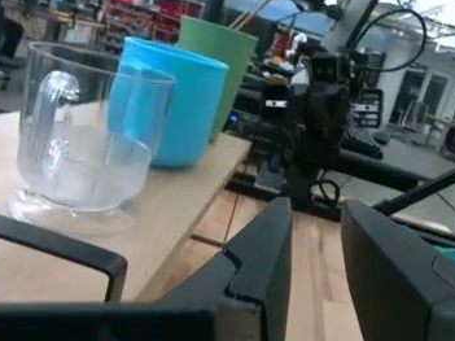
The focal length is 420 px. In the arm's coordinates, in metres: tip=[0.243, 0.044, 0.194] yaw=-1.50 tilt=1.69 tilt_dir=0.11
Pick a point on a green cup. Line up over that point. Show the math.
Green cup: at (208, 39)
Spot straight below the gripper: below the image
Offset right in the image ≈ -0.093 m
Offset up in the image ≈ 0.327 m
Image right, in the arm's axes = (cos(yaw), sin(yaw)) = (cos(-1.50), sin(-1.50)) = (0.071, -0.997)
Image up, in the arm's axes = (-sin(yaw), cos(yaw)) = (0.997, 0.071)
Move = offset right * image right + offset up * image up = -0.093 * (0.071, -0.997) + 0.327 * (0.997, 0.071) = (0.319, 0.116) m
Target = tip + move = (0.243, 0.044) + (0.319, 0.116) = (0.562, 0.160) m
Distance to move = sqrt(0.319^2 + 0.116^2) = 0.339 m
Already lined up (within 0.02 m)? 0.339 >= 0.02, so no
